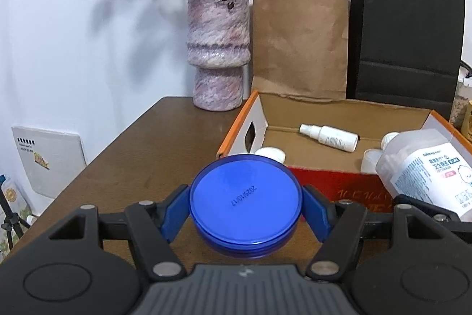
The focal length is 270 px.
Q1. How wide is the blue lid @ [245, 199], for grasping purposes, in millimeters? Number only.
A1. 60

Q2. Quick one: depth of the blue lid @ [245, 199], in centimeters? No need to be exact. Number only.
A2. 14

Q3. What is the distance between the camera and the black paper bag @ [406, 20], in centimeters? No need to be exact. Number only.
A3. 44

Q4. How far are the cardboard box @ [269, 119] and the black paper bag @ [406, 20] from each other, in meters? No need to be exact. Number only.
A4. 0.34

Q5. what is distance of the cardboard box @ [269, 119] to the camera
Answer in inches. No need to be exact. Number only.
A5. 18

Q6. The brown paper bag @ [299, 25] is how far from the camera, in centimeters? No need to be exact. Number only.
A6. 52

